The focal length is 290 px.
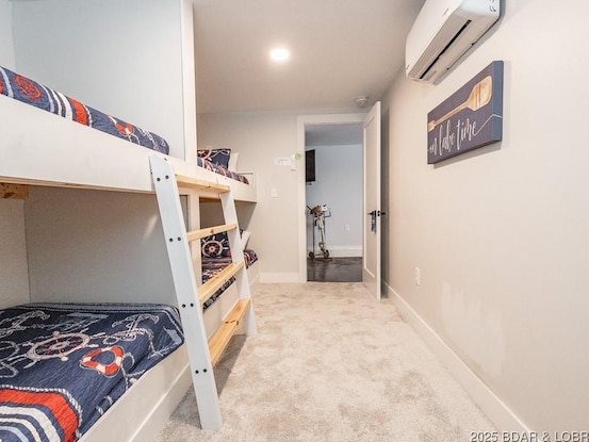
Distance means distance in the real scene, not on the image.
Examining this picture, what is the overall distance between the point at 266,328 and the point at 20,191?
162 cm

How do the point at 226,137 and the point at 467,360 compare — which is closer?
the point at 467,360

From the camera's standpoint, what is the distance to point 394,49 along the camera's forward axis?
2073 mm

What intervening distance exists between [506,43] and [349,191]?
430 cm

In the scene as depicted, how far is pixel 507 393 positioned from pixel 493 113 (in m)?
1.05

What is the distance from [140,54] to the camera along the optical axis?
1.46 m

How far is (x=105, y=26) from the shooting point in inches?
57.5

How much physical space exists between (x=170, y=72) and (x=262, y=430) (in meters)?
1.68

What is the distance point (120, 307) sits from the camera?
4.38ft

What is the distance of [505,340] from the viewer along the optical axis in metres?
1.13

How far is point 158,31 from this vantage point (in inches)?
57.7

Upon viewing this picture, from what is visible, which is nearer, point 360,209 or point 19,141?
point 19,141

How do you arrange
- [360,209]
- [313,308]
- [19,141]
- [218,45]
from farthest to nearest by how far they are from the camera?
[360,209] → [313,308] → [218,45] → [19,141]

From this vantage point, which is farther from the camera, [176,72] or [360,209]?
[360,209]

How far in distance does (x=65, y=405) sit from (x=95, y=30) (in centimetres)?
169

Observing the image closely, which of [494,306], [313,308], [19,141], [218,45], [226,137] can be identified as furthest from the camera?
[226,137]

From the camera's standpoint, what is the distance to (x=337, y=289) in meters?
3.10

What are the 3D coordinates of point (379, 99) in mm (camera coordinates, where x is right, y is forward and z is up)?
(860, 3016, 1234)

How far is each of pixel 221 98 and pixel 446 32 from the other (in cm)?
216

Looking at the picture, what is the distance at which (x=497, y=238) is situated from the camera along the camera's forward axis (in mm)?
1175

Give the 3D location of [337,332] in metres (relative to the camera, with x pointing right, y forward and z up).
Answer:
(0.28, 1.98, -0.76)

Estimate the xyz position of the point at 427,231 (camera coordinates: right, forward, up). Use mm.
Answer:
(832, 1873, -67)

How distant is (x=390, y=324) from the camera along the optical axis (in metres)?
2.14
